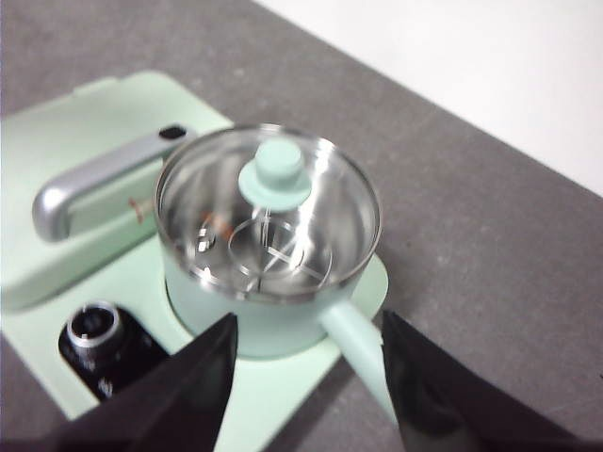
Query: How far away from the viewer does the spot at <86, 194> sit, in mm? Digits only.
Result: 304
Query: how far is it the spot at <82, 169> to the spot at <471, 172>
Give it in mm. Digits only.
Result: 490
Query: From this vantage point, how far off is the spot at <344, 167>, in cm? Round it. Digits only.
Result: 33
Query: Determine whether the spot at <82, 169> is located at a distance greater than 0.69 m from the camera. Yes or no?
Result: no
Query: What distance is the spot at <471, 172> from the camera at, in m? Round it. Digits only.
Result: 0.60
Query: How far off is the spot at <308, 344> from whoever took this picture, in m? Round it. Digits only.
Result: 0.32
